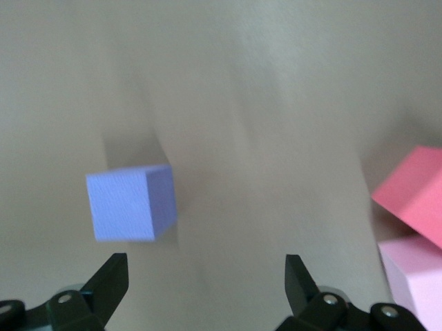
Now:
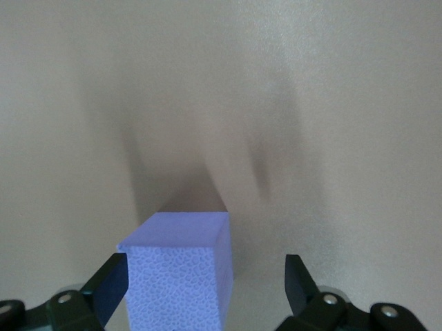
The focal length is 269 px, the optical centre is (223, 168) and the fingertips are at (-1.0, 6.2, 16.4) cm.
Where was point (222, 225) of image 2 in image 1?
[161, 170]
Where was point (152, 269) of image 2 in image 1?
[105, 191]
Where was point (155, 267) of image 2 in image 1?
[107, 190]
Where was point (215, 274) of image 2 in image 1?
[149, 193]
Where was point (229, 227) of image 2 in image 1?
[171, 177]
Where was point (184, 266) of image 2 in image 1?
[127, 187]
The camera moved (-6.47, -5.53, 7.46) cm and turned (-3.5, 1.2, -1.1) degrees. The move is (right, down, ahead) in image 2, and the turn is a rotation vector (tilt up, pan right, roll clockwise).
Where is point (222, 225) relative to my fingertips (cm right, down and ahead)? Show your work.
Match in image 1: (161, 170)
Lens distortion: small
Without the rotation = (161, 170) rotated by (3.5, -1.2, 1.1) degrees = (155, 152)
Disparity in y = 152 - 225 = -73 px
Pixels from centre = 152 - 168 = -16 px
Depth = (focal length · move down - pixels from centre · move ahead) / disparity = (269 · (-5.53) - (-16) · 7.46) / (-73) = (-1487.57 - (-119.36)) / (-73) = -1368.21 / (-73) = 18.7 cm
Right of the camera = (x - centre x) · depth / focal length = (222 - 223) · 18.7 / 269 = -0.1 cm
Down from the camera = (y - centre y) · depth / focal length = (225 - 168) · 18.7 / 269 = 4.0 cm
From the fingertips = (right, down, depth) - fingertips = (-0.1, 4.0, 18.7) - (-1.0, 6.2, 16.4) = (0.9, -2.2, 2.3) cm
Would the fingertips close on that exact spot? no
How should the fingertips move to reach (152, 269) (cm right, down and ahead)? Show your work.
Match in image 1: (105, 191)
Lens distortion: small
Without the rotation = (105, 191) rotated by (3.5, -1.2, 1.1) degrees = (98, 172)
Disparity in y = 172 - 269 = -97 px
Pixels from centre = 172 - 168 = 4 px
Depth = (focal length · move down - pixels from centre · move ahead) / disparity = (269 · (-5.53) - 4 · 7.46) / (-97) = (-1487.57 - 29.84) / (-97) = -1517.41 / (-97) = 15.6 cm
Right of the camera = (x - centre x) · depth / focal length = (152 - 223) · 15.6 / 269 = -4.1 cm
Down from the camera = (y - centre y) · depth / focal length = (269 - 168) · 15.6 / 269 = 5.9 cm
From the fingertips = (right, down, depth) - fingertips = (-4.1, 5.9, 15.6) - (-1.0, 6.2, 16.4) = (-3.1, -0.3, -0.8) cm
Would the fingertips close on that exact spot? maybe
